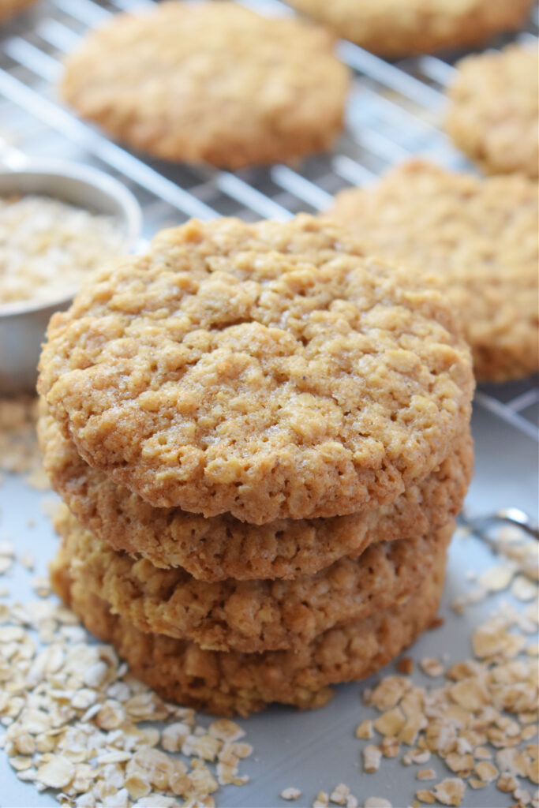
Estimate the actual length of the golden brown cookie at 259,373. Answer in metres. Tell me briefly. 0.080 m.
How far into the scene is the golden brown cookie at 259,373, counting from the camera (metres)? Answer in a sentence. I'd say 0.258 m.
